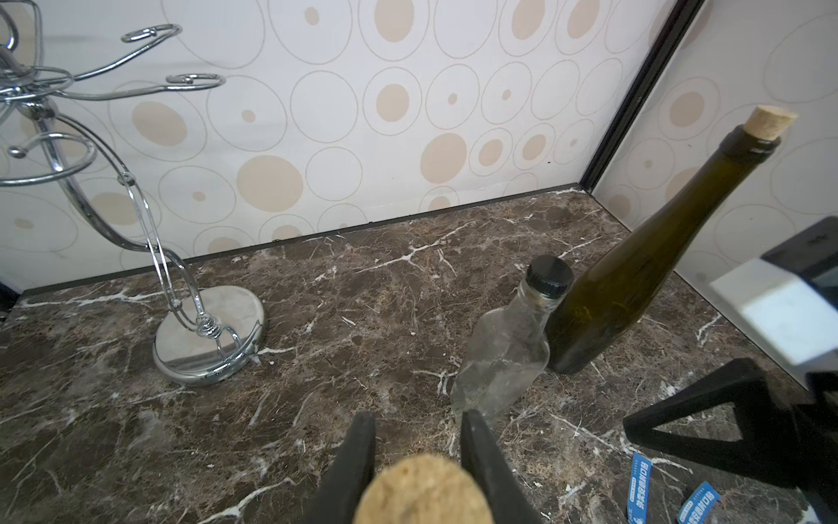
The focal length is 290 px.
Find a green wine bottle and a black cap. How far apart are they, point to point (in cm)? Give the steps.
Green wine bottle: at (635, 272), depth ~ 29.6 cm
Black cap: at (550, 275), depth ~ 19.2 cm
Gap in the image plane ~ 13.4 cm
Depth gap = 29.6 - 19.2 = 10.4 cm
Distance = sqrt(gap in the image plane**2 + depth gap**2) = sqrt(13.4**2 + 10.4**2) = 17.0 cm
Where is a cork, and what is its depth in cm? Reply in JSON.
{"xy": [421, 489], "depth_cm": 6.3}
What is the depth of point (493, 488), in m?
0.062
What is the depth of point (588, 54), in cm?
55.2
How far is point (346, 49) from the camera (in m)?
0.420
